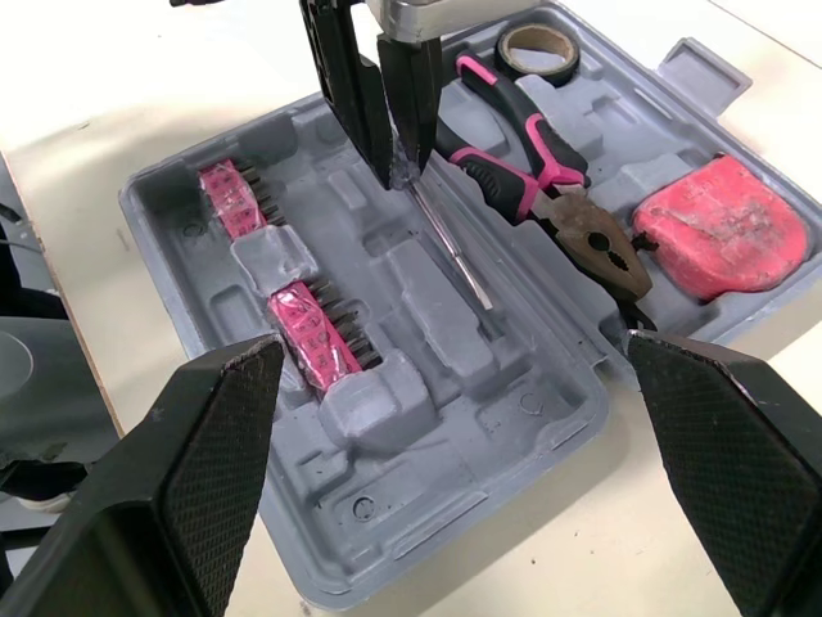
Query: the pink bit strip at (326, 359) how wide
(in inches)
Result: 0.7
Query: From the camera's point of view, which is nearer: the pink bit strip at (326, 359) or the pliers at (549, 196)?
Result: pink bit strip
